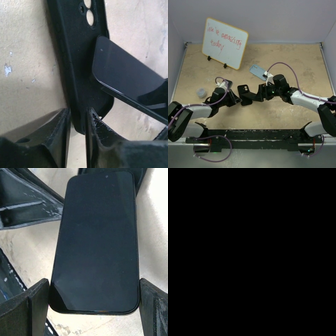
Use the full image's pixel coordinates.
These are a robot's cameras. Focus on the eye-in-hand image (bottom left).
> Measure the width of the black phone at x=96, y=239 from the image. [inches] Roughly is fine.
3 in.
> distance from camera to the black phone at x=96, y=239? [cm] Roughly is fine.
15 cm.
